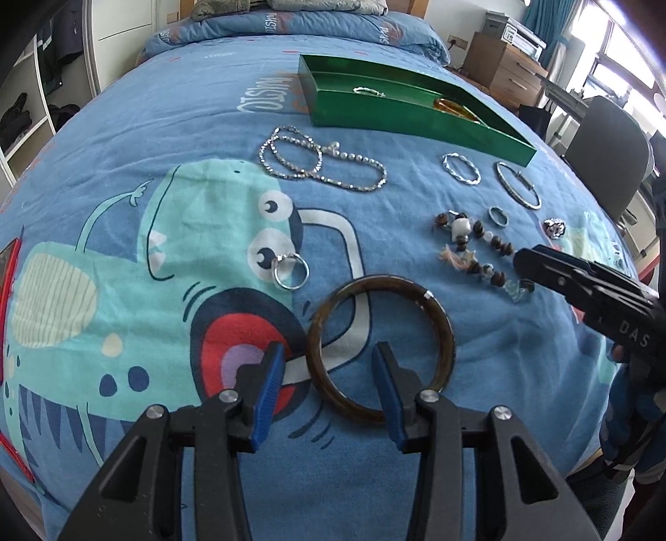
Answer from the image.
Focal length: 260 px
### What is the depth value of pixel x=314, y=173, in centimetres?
Roughly 16.8cm

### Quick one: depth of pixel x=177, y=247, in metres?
Roughly 0.129m

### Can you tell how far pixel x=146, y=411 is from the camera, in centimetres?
Roughly 6.2cm

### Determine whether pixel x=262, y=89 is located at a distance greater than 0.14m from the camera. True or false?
True

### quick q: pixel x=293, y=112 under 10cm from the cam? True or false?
False

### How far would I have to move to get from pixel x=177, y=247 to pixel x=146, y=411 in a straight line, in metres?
Roughly 0.096m

